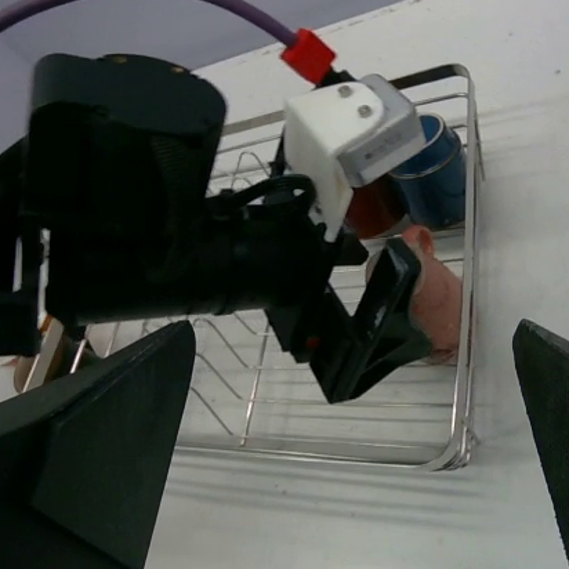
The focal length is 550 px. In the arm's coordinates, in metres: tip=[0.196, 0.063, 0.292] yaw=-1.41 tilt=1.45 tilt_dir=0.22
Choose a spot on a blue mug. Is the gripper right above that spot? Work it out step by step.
Blue mug: pixel (431, 181)
Spot straight below the gripper: (547, 469)
Gap right in the picture ≈ -0.035 m
Gap up in the picture ≈ 0.198 m
Picture right, in the arm's axes = (cos(yaw), sin(yaw)) = (cos(-1.41), sin(-1.41)) = (0.160, -0.987)
Picture up, in the arm's axes = (-sin(yaw), cos(yaw)) = (0.987, 0.160)
Move = gap right × picture right + gap up × picture up = -0.035 × (0.160, -0.987) + 0.198 × (0.987, 0.160) = (0.190, 0.066) m
Goal = tip + move = (0.196, 0.063) + (0.190, 0.066) = (0.386, 0.129) m
Length of the move = √(0.190² + 0.066²) = 0.201 m
Lined up (within 0.02 m)? 0.201 ≥ 0.02, so no
